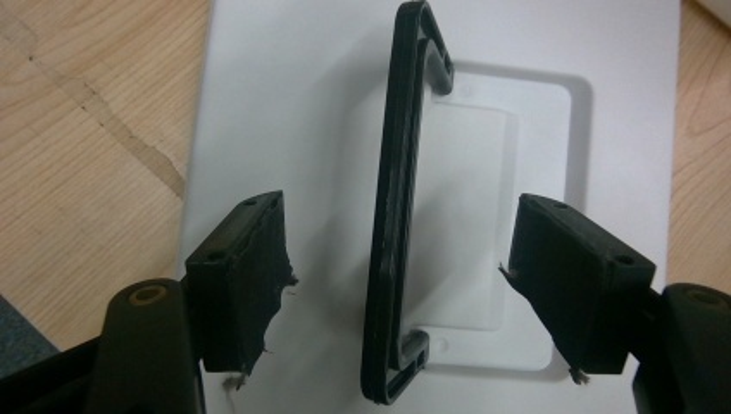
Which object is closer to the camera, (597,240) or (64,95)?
(597,240)

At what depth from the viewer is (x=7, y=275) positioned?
15.6 cm

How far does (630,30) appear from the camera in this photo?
14.6 cm

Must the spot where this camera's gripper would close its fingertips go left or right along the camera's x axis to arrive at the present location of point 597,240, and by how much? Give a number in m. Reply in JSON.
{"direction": "right", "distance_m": 0.037}

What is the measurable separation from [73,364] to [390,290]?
6.3cm

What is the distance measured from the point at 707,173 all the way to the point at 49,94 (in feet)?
0.95

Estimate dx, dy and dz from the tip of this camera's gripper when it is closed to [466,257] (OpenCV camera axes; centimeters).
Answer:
(2.8, 1.1, 2.7)

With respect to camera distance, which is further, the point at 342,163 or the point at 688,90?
the point at 688,90

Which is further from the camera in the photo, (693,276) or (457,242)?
(693,276)

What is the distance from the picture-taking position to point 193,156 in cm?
14.0

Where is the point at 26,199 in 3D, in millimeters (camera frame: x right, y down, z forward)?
(-144, -4, 158)

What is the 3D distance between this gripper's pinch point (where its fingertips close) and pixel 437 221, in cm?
3.2

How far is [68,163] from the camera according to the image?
16.0cm

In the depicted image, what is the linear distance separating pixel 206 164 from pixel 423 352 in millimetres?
104

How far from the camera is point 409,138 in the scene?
0.316 feet

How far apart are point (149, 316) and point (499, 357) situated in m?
0.12

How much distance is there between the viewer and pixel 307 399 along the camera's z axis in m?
0.14

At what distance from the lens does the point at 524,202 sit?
0.310 ft

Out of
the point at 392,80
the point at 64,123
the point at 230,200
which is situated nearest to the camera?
the point at 392,80

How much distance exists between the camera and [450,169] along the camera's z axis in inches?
5.57

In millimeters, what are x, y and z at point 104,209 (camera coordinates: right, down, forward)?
(-112, 1, 159)

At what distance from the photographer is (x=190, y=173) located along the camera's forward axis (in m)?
0.14

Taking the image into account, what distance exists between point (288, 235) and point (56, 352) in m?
0.11

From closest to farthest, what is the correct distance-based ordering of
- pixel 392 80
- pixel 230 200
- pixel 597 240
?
pixel 597 240 → pixel 392 80 → pixel 230 200

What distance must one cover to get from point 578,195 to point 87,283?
0.667ft

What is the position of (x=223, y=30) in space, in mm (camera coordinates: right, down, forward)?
(-54, -68, 142)

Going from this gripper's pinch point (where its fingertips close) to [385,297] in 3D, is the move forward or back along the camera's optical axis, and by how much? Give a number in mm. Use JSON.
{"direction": "back", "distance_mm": 22}
